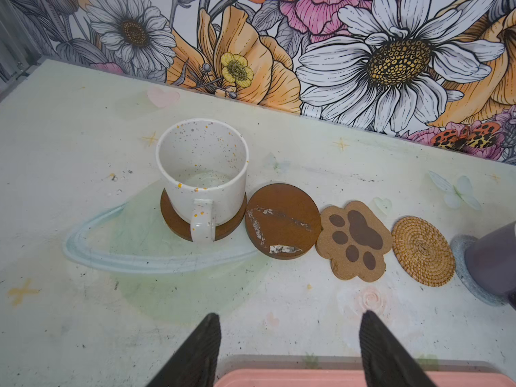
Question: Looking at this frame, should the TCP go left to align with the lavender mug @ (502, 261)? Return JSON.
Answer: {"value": false}

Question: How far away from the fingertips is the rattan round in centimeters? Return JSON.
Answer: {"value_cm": 34.1}

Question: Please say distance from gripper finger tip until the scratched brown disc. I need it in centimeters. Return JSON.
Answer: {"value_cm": 22.7}

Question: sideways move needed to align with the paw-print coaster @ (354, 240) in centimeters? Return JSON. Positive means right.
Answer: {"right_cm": 9.7}

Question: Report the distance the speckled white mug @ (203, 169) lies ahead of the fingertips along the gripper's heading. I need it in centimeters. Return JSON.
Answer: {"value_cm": 23.1}

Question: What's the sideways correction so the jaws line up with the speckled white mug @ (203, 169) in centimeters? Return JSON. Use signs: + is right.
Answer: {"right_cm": -11.5}

